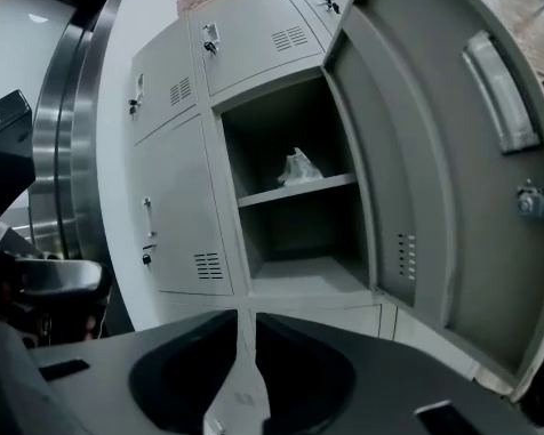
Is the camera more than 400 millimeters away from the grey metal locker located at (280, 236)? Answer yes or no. yes
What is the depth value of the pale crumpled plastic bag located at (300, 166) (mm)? 377 millimeters, roughly.
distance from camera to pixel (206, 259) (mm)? I'd say 365 millimeters.
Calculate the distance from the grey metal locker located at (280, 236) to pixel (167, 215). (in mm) It comes to 470 millimeters.
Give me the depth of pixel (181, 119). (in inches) Around 14.1 inches.
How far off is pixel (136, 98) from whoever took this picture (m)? Estimated at 0.402 meters.
